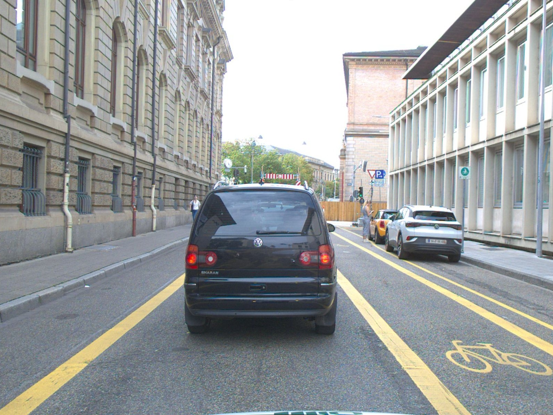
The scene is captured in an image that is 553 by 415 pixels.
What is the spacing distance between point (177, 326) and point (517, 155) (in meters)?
17.6

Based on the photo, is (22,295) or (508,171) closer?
(22,295)

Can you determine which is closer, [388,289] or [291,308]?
[291,308]

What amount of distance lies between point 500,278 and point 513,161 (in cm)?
960

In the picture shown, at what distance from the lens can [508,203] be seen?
21233 millimetres

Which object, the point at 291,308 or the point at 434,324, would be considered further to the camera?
the point at 434,324

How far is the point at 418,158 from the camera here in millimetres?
34917

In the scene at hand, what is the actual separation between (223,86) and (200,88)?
544 inches

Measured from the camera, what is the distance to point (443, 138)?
31.0 meters

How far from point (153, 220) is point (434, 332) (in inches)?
793

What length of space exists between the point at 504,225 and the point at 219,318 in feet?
59.0

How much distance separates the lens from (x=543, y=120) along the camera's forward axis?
17.6 m

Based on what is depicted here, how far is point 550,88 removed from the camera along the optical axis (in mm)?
18498

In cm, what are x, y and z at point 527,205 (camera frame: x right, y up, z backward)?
(879, 8, -1931)

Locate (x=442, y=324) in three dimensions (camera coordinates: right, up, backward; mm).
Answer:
(2208, -1481, -7368)

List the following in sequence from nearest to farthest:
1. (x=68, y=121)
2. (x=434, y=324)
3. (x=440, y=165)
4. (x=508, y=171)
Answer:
(x=434, y=324), (x=68, y=121), (x=508, y=171), (x=440, y=165)

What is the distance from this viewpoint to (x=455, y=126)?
28.8 metres

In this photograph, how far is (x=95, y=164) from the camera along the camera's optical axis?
57.7 ft

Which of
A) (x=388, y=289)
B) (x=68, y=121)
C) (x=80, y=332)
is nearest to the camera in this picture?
(x=80, y=332)

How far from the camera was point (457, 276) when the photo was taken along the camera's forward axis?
12.9m

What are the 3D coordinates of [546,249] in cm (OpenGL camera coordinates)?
(883, -130, -1807)

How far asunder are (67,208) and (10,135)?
3.46 meters

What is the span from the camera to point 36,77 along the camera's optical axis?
42.6 ft
